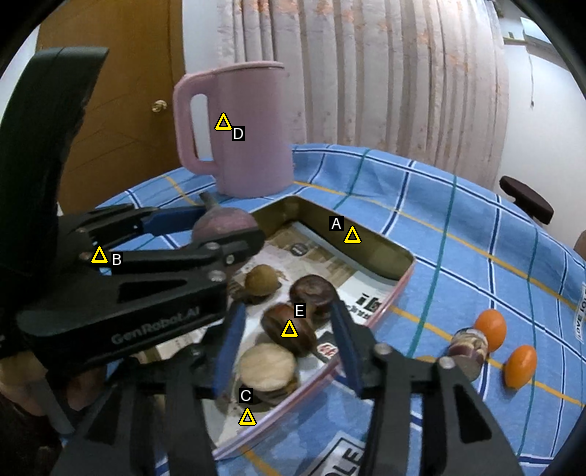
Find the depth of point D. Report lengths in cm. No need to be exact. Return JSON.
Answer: {"result_cm": 28}
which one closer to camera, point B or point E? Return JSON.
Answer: {"result": "point B"}
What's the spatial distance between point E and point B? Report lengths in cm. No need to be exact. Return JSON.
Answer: {"result_cm": 11}
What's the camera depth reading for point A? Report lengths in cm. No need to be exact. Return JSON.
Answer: {"result_cm": 20}
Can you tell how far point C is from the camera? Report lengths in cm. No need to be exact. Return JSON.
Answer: {"result_cm": 11}
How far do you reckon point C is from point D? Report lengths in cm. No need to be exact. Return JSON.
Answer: {"result_cm": 34}
